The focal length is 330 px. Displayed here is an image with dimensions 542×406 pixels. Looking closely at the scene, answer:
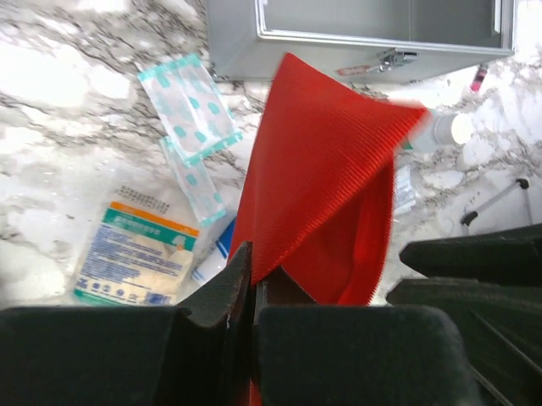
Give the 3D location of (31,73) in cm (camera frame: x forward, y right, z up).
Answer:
(25.1, -18.5, 10.3)

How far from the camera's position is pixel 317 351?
1.21 inches

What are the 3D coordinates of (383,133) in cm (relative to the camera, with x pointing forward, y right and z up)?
(8.7, 2.9, 1.9)

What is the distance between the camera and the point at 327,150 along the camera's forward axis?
0.318 ft

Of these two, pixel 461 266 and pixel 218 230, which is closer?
pixel 461 266

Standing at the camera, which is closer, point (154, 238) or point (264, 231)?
point (264, 231)

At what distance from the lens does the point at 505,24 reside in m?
0.297

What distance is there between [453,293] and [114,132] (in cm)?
27.2

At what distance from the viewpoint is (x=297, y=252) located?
15.7 centimetres

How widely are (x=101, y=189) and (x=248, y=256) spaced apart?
21.1 centimetres

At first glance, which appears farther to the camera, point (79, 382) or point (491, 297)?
point (491, 297)

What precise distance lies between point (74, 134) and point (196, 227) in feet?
0.416

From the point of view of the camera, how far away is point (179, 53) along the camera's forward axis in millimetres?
293

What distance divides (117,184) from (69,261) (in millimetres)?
76

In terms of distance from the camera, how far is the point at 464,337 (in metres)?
0.151

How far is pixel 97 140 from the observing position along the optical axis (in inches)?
10.81

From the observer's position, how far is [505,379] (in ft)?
0.469

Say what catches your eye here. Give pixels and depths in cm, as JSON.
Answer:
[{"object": "red cloth pouch", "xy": [322, 186], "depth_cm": 9.5}, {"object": "metal latch", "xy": [392, 59], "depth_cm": 26.0}]
